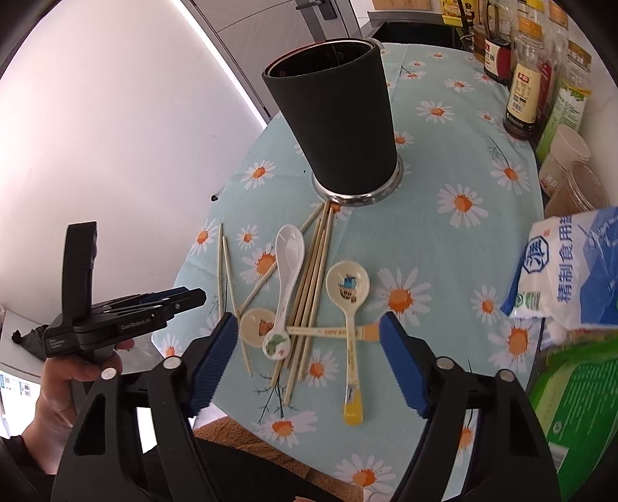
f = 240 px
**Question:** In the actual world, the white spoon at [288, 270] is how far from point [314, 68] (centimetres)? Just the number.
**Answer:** 23

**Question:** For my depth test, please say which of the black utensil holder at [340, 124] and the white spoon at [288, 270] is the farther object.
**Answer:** white spoon

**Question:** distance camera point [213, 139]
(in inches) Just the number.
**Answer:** 56

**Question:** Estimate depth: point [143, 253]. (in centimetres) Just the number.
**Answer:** 123

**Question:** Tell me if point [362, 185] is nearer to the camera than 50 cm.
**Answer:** Yes.

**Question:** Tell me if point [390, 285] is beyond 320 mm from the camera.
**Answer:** No.

